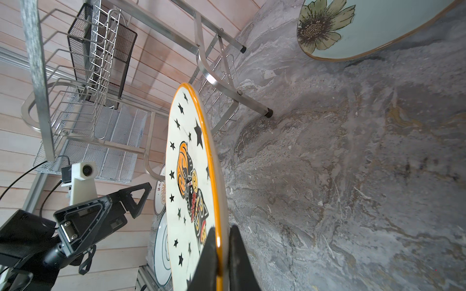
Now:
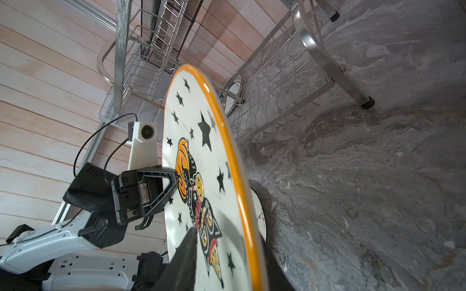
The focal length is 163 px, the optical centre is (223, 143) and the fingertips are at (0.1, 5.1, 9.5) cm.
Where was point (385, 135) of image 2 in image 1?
[281, 135]
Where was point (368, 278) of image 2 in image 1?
[286, 248]
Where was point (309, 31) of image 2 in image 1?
[209, 71]
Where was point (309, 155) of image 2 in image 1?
[241, 161]
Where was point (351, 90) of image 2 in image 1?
[255, 106]
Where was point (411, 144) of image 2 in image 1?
[294, 138]
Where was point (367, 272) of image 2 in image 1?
[285, 243]
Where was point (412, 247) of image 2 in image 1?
[304, 213]
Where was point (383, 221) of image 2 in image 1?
[288, 200]
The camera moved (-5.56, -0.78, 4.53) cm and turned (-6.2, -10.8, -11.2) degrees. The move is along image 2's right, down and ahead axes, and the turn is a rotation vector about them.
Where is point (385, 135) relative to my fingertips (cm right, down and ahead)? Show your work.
Same point in image 1: (281, 135)
Lens distortion: small
Corrected for the turn = (281, 135) rotated by (6.2, 10.8, 11.2) degrees = (321, 131)
Shift in x = 321 − 385 = -64 px
Pixels from centre = 321 − 223 = 98 px
Depth = (focal length × move right − pixels from centre × move ahead) / shift = (163 × (-5.56) − 98 × 4.53) / (-64) = (-906.28 − 443.94) / (-64) = -1350.22 / (-64) = 21.1 cm
Right of the camera ≈ 21.1 cm
Down from the camera ≈ -0.9 cm
From the fingertips = (right, down, depth) − fingertips = (21.1, -0.9, 21.1) − (0.1, 5.1, 9.5) = (21.0, -6.0, 11.6) cm
If I closed now, would that point be between the fingertips? no
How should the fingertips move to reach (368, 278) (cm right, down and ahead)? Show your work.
Same point in image 1: (286, 248)
Lens distortion: small
Corrected for the turn = (286, 248) rotated by (6.2, 10.8, 11.2) degrees = (297, 245)
Shift in x = 297 − 368 = -71 px
Pixels from centre = 297 − 223 = 74 px
Depth = (focal length × move right − pixels from centre × move ahead) / shift = (163 × (-5.56) − 74 × 4.53) / (-71) = (-906.28 − 335.22) / (-71) = -1241.5 / (-71) = 17.5 cm
Right of the camera ≈ 15.6 cm
Down from the camera ≈ 13.5 cm
From the fingertips = (right, down, depth) − fingertips = (15.6, 13.5, 17.5) − (0.1, 5.1, 9.5) = (15.5, 8.4, 8.0) cm
If I closed now, would that point be between the fingertips? no
